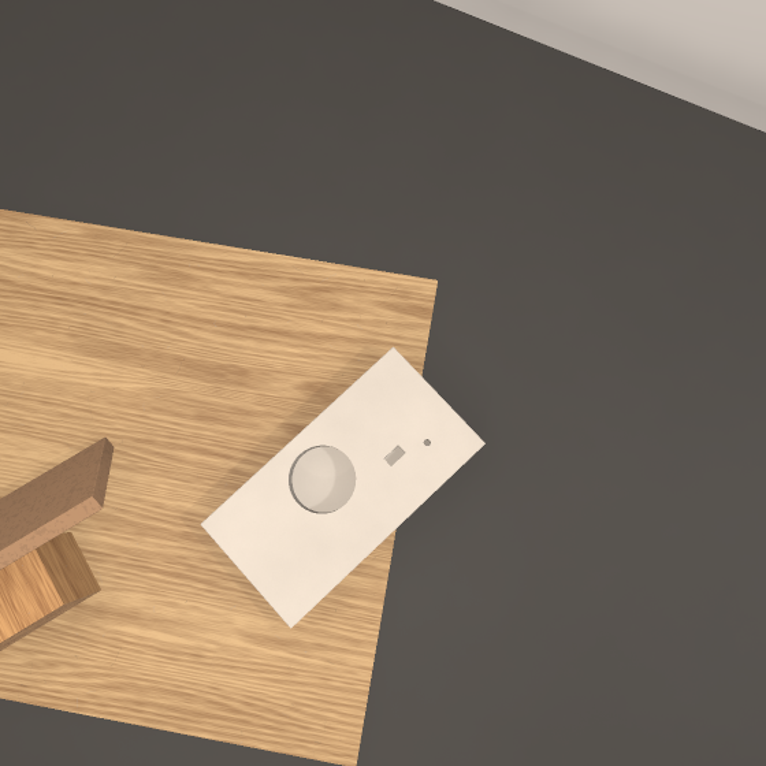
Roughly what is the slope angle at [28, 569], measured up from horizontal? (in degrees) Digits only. 0
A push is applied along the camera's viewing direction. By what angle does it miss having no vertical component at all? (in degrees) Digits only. 82
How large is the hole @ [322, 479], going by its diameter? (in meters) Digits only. 0.04
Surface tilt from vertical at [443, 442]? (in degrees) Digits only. 90
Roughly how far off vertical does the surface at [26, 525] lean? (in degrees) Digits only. 35
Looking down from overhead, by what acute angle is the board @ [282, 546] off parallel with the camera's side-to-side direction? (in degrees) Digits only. 43
